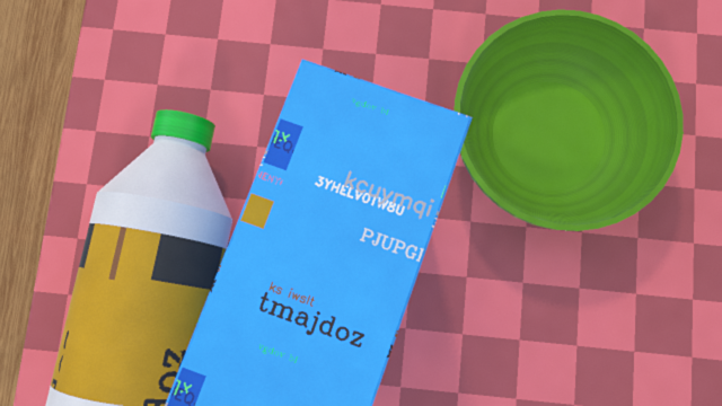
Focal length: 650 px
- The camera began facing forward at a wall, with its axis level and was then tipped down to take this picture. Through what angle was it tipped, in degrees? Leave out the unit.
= 81
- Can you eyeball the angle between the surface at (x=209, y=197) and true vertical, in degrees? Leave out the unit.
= 26
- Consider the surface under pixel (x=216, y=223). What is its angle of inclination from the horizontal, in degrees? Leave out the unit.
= 65
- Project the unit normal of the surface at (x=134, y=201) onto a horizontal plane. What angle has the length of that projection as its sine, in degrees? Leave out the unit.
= 7
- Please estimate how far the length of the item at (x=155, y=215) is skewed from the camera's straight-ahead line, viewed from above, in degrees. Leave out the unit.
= 10
